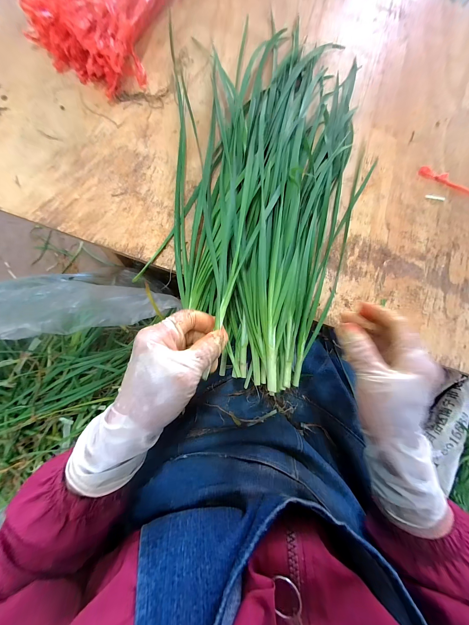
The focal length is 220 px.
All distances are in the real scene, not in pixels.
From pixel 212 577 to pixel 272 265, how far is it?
0.820 ft

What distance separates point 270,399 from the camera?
0.354m

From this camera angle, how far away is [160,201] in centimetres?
27.6

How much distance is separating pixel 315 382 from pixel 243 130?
14.43 inches

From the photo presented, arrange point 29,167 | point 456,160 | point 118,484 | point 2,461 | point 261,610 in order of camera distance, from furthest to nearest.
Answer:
point 2,461, point 456,160, point 29,167, point 118,484, point 261,610

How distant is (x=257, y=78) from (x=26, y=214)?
13.19 inches

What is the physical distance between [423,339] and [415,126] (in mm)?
320

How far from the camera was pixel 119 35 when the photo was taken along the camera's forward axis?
0.843 feet

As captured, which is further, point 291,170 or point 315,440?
point 315,440

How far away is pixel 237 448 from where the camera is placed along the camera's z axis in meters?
0.282

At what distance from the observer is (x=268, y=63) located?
0.308 metres

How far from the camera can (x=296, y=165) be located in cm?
27.4

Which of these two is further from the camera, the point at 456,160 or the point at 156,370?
the point at 456,160

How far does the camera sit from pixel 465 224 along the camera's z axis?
1.090 ft

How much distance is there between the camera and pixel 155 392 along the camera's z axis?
15.5 cm

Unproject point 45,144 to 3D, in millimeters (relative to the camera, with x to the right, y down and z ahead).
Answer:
(-224, -200, 267)

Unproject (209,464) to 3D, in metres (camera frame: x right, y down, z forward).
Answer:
(-0.029, 0.181, 0.264)

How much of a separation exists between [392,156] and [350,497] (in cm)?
47.5

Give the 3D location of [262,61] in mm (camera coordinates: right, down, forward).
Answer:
(37, -339, 304)

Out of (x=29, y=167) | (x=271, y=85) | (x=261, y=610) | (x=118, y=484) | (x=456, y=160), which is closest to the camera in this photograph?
(x=261, y=610)

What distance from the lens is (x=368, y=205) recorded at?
12.39 inches

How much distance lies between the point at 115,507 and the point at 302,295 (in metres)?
0.274

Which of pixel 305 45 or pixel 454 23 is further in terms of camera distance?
pixel 454 23
